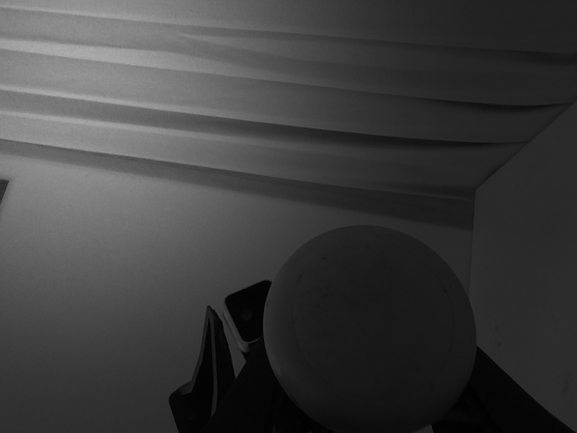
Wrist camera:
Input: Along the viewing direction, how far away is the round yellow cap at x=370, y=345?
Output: The depth is 6.5 centimeters.
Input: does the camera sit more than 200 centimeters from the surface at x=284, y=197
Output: No.
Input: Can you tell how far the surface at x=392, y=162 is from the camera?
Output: The camera is 76.6 centimeters from the surface at x=392, y=162.
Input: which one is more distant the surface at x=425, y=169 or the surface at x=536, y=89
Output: Looks like the surface at x=425, y=169.
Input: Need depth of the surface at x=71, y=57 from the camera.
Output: The depth is 53.7 centimeters.
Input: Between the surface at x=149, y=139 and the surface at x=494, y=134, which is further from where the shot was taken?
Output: The surface at x=149, y=139, by depth.
